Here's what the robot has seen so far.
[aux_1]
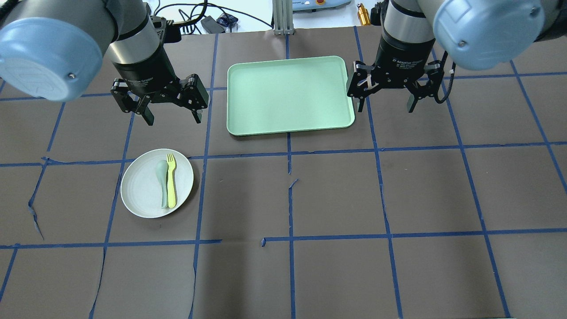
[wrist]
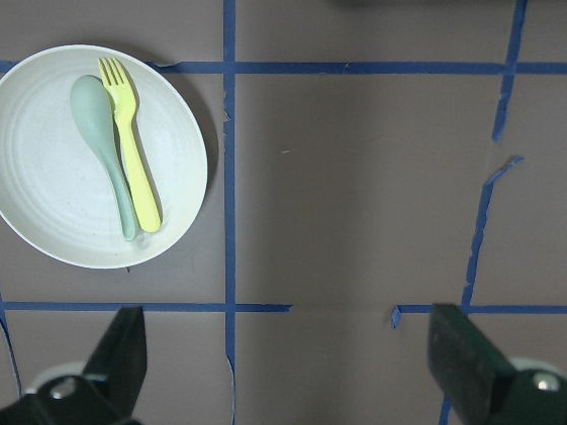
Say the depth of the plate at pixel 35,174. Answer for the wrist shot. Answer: 43.5 centimetres
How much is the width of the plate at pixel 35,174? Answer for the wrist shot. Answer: 19.8 centimetres
